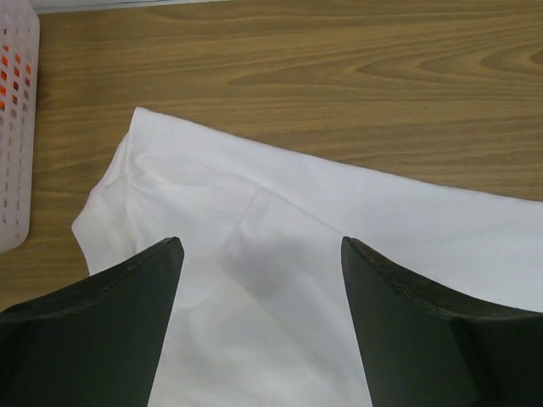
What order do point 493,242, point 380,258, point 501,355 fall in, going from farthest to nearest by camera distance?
point 493,242
point 380,258
point 501,355

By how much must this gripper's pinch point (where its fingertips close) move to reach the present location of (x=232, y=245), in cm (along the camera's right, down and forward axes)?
(-2.4, 1.1, 9.1)

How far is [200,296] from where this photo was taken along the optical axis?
0.779 ft

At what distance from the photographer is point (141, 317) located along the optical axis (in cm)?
10.2

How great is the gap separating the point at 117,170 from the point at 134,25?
0.398ft

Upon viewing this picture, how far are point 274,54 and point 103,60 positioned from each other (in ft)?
0.453

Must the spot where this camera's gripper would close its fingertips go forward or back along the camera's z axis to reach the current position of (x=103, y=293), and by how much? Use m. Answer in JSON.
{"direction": "back", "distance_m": 0.065}

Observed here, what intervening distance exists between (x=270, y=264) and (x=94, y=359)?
0.165 m

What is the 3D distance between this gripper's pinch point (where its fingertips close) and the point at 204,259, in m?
0.103

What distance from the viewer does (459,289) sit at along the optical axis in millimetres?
225

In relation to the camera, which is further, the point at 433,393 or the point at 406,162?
the point at 406,162

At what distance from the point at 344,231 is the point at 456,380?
6.98 inches

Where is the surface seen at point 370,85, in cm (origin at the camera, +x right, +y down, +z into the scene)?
(7.2, -9.3, 24.8)

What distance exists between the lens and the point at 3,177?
0.218 metres

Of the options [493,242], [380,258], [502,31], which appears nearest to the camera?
[380,258]

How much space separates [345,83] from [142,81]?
159 millimetres

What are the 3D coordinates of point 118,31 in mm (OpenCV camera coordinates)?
(-127, -144, 268)

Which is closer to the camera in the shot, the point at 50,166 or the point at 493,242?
the point at 493,242

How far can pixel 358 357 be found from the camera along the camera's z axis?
22.1cm

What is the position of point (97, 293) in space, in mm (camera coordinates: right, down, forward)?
(-45, 22, 85)

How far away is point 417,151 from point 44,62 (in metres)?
0.304

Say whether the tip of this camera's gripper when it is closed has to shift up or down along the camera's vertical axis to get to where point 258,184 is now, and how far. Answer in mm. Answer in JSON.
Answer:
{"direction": "up", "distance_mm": 34}

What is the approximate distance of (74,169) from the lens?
256mm

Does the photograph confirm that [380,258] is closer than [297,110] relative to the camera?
Yes

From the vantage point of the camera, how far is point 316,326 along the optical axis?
229 mm

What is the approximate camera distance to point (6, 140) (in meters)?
0.221

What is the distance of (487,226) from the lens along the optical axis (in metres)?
0.228
